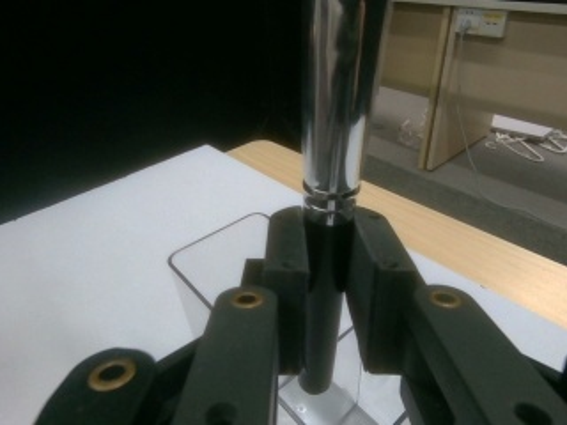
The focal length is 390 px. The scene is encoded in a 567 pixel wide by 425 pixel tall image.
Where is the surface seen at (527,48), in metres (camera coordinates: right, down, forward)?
(0.840, -0.565, 1.301)

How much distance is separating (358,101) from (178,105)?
519 mm

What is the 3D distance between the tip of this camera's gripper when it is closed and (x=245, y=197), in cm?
32.6

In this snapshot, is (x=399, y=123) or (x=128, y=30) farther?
(x=399, y=123)

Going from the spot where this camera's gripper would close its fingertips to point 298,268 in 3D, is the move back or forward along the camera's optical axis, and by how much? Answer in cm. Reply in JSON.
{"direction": "back", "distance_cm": 3.7}

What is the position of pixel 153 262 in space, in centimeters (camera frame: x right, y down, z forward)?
(-11.9, 4.6, 35.3)

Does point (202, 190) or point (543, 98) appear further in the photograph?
point (543, 98)

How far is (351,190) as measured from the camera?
0.237 ft

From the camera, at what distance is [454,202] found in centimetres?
158.9

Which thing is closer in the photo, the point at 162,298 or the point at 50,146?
the point at 162,298

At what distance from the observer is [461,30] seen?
1391mm

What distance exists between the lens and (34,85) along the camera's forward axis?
41.9 centimetres

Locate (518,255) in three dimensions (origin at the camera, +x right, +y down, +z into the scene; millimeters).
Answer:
(225, 42, 363)

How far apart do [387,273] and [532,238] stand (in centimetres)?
159.5

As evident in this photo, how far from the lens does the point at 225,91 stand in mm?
589

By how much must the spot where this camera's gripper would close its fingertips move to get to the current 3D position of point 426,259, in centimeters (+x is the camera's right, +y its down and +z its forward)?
(11.4, 3.5, 22.2)

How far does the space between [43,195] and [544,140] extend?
7.532 ft

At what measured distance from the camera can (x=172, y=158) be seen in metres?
0.522

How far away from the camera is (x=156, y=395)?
0.189ft

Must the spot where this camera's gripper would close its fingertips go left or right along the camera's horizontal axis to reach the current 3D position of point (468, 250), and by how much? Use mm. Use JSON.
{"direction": "right", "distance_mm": 170}

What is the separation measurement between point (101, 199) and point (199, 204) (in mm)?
118

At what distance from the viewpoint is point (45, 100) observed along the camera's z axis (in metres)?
0.429

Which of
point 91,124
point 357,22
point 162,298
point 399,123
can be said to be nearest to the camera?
point 357,22

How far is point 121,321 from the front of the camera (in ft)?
0.982

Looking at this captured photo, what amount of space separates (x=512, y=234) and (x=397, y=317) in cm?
157.8

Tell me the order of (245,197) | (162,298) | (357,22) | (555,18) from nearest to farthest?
(357,22)
(162,298)
(245,197)
(555,18)

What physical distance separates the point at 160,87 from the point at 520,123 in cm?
218.0
